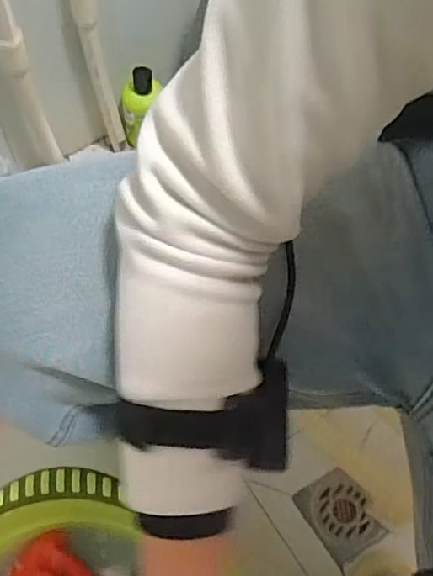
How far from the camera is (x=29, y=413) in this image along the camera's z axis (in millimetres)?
337

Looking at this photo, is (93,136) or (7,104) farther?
(93,136)

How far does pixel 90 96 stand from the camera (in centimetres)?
90.9

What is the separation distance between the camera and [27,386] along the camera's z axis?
0.322 metres

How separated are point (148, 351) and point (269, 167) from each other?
0.341 ft

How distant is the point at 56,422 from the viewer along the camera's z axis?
35.3 cm

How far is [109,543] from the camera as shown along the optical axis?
610mm

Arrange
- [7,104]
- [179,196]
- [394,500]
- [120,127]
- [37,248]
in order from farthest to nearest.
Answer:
[120,127] > [7,104] > [394,500] > [37,248] > [179,196]

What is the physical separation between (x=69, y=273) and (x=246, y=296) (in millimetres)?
103

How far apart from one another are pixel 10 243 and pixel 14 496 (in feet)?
1.144

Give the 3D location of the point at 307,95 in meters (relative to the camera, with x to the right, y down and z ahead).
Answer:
(0.032, -0.069, 0.208)

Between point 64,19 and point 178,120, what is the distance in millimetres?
622

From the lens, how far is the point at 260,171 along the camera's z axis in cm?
23.2

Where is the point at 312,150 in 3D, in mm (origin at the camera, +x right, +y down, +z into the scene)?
(37, -53, 223)

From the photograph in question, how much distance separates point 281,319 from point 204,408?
0.096 meters

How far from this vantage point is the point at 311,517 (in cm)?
72.3

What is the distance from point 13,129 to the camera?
84.0 cm

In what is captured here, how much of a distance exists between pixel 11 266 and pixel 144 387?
10.2 centimetres

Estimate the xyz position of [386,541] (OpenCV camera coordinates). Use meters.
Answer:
(0.221, 0.330, 0.694)

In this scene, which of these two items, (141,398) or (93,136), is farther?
(93,136)

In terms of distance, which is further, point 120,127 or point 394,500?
point 120,127

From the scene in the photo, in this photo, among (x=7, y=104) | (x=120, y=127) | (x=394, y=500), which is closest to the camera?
(x=394, y=500)

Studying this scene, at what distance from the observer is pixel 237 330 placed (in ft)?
0.920
